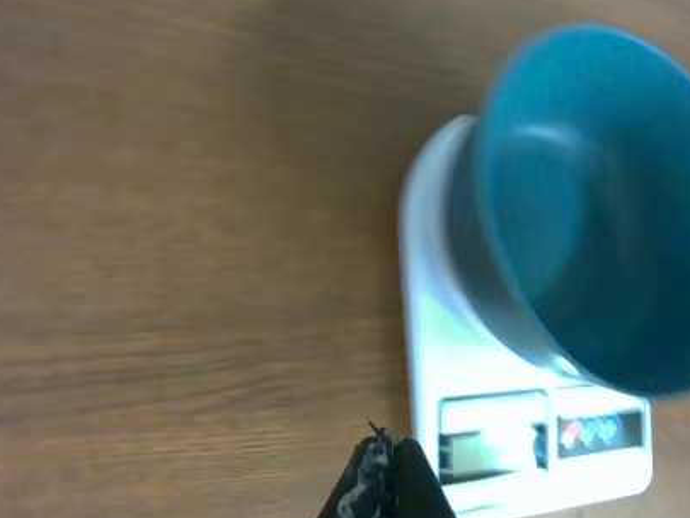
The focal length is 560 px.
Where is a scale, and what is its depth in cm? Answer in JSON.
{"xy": [532, 438], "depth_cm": 29.0}
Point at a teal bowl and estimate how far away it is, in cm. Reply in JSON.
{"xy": [609, 239], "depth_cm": 31.8}
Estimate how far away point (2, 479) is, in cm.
20.6
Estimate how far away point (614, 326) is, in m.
0.301
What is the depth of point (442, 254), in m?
0.273
